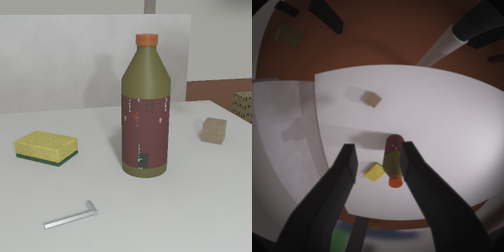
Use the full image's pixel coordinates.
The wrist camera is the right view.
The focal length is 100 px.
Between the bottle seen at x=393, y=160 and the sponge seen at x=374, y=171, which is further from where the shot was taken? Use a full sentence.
In this photo, of the sponge seen at x=374, y=171 and the bottle seen at x=393, y=160, the more distant one is the sponge.
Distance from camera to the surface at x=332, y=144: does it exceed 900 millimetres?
no
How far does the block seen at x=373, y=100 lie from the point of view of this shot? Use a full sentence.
In this image, the depth of the block seen at x=373, y=100 is roughly 305 millimetres.
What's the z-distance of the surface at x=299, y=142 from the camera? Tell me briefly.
The surface at x=299, y=142 sits 464 millimetres from the camera.
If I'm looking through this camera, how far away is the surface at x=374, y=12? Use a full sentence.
The z-distance from the camera to the surface at x=374, y=12 is 825 millimetres.
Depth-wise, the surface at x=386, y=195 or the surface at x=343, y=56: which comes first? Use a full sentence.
Between the surface at x=386, y=195 and the surface at x=343, y=56, the one more in the foreground is the surface at x=386, y=195.
